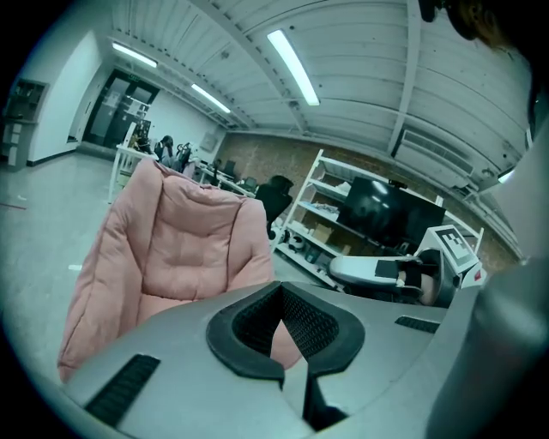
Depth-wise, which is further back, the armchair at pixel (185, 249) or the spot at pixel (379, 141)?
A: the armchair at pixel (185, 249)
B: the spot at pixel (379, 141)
B: the spot at pixel (379, 141)
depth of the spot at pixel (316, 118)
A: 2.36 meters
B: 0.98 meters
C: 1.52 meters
A: 2.36 meters
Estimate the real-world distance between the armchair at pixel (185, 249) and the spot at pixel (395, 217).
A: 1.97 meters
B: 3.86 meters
A: 1.97 meters
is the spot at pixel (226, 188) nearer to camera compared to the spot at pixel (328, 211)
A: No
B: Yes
A: No
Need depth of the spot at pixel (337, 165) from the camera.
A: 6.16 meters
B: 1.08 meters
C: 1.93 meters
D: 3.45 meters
C: 1.93 meters
